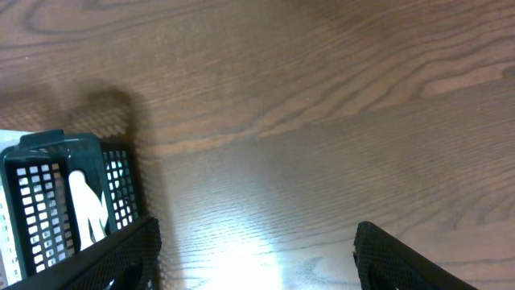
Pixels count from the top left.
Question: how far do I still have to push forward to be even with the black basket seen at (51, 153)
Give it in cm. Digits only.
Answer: 23.7

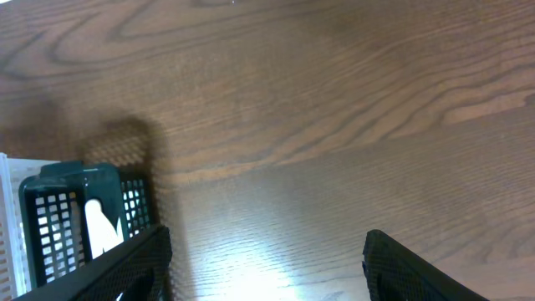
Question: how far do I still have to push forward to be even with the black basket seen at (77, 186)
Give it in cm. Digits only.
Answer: 25.3

